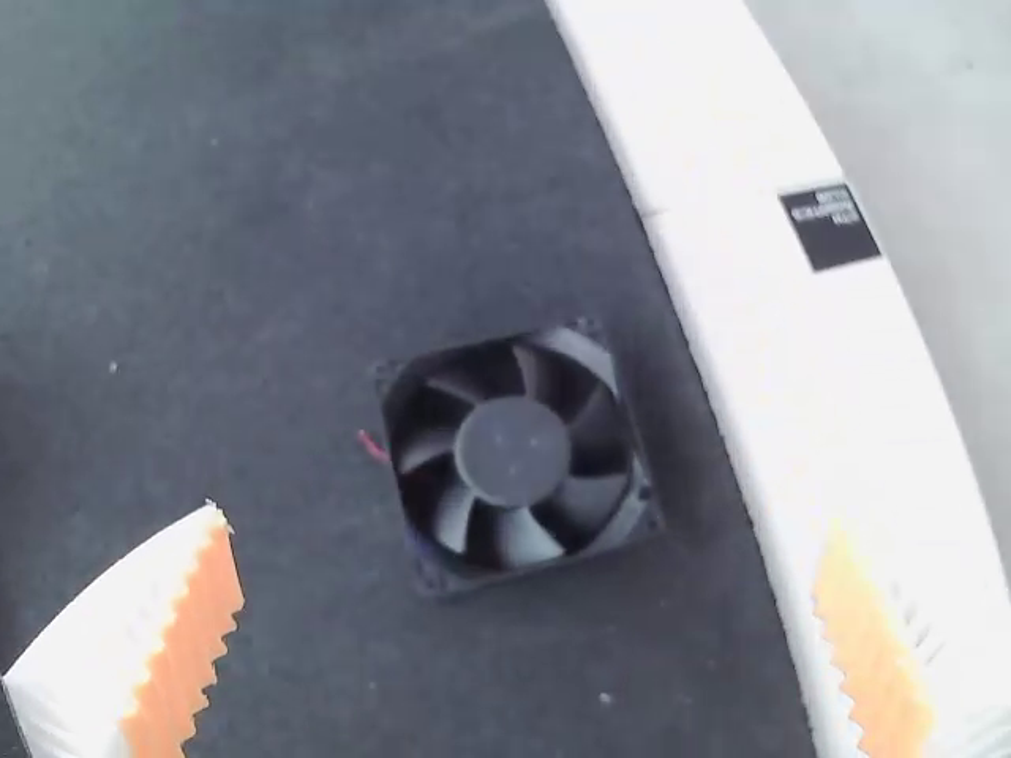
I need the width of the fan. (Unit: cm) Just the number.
8.9
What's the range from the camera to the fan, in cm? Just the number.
31.9
